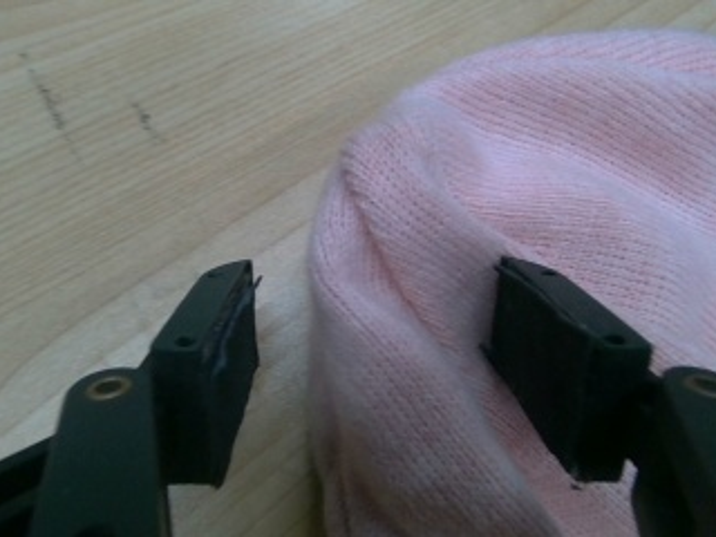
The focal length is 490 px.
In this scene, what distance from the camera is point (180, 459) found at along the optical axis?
68mm

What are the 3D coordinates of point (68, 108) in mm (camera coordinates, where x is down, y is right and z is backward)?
(-45, -81, -129)

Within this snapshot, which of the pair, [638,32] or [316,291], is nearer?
[316,291]

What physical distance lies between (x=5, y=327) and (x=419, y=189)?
0.336ft

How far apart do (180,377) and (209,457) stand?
1.3cm

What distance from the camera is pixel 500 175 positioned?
11.3cm

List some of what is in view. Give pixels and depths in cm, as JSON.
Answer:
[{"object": "pink beanie", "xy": [569, 191], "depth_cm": 11.1}]

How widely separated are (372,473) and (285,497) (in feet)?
0.120

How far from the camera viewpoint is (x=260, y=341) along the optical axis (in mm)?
118

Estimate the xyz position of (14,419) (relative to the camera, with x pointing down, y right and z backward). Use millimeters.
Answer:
(35, -79, -105)

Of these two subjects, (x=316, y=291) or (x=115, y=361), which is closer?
(x=316, y=291)

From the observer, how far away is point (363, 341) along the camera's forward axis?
0.279 feet

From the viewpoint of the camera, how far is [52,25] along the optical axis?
136 mm

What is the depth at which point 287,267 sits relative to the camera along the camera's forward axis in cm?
12.5

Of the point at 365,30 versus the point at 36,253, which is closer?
the point at 36,253

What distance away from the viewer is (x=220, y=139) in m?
0.133

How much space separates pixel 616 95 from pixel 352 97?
6.8 cm

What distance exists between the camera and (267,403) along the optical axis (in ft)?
0.375
